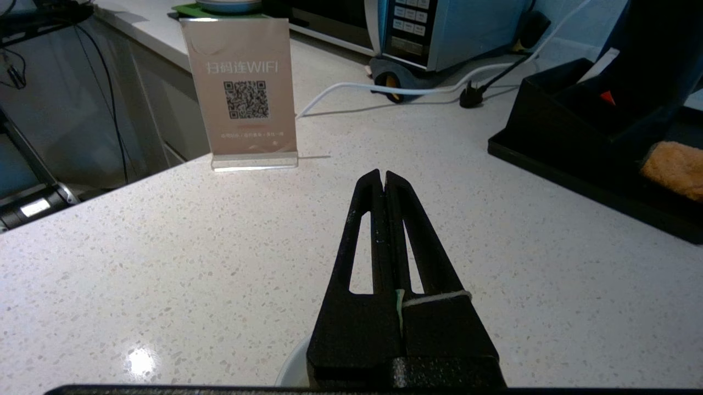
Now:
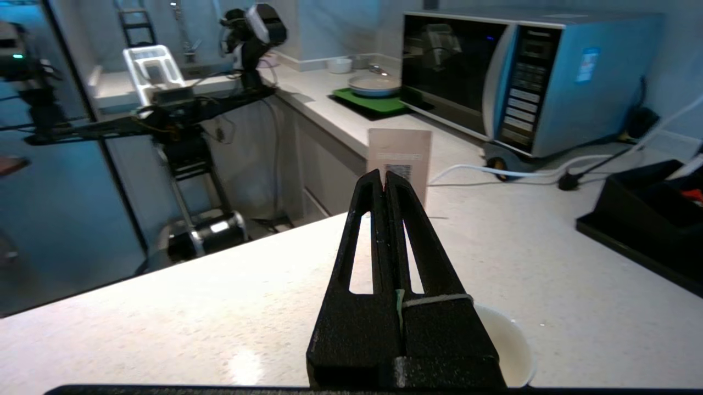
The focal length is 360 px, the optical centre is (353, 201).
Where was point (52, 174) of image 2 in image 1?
out of view
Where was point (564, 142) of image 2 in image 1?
[462, 51]
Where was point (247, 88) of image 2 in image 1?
[42, 5]
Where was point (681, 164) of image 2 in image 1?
[590, 64]
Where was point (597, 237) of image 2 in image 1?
[514, 159]
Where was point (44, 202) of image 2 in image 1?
out of view
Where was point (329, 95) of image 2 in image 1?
[171, 13]
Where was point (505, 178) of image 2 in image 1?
[399, 99]
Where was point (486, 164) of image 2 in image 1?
[375, 83]
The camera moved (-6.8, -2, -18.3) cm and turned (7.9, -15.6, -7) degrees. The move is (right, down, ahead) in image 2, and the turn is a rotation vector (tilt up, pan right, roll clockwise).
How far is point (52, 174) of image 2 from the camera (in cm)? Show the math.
Match in image 1: out of view, so can't triangulate
Depth ~ 133.4 cm
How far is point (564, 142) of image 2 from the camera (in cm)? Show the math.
Match in image 1: (462, 51)
Lens distortion: small
Without the rotation = (462, 51) rotated by (-7.9, 15.6, 7) degrees = (590, 112)
Shift in y = 112 - 142 = -30 px
Pixels from centre = 112 - 201 = -89 px
Depth = (focal length * move down - pixels from centre * move ahead) / shift = (360 * (-2) - (-89) * (-18.3)) / (-30) = (-720 - 1628.7) / (-30) = -2348.7 / (-30) = 78.3 cm
